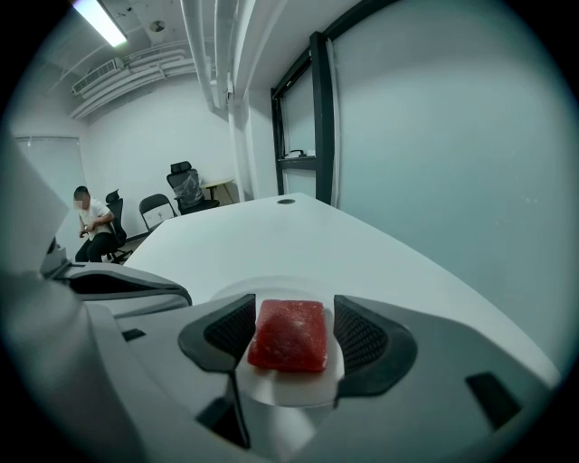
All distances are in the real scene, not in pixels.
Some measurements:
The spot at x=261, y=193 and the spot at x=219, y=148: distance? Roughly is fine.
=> 1.4 m
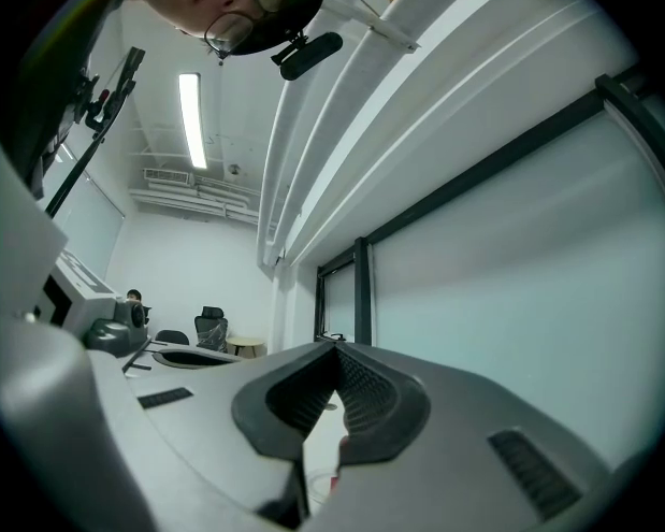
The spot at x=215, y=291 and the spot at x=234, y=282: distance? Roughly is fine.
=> 0.4 m
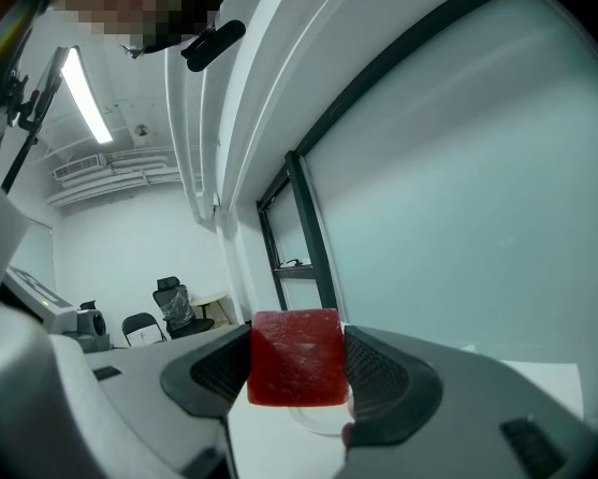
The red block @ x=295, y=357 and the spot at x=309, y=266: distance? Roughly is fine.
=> 1.2 m
